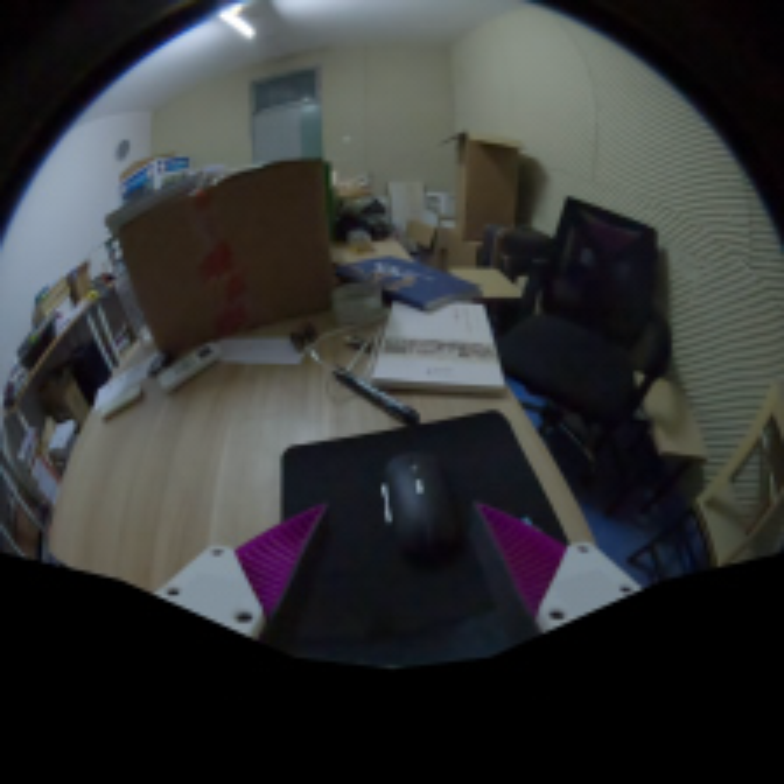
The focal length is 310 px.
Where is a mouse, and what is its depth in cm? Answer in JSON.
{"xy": [421, 512], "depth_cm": 22.7}
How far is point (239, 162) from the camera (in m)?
2.480
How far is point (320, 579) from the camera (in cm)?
21.7
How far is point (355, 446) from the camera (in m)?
0.321
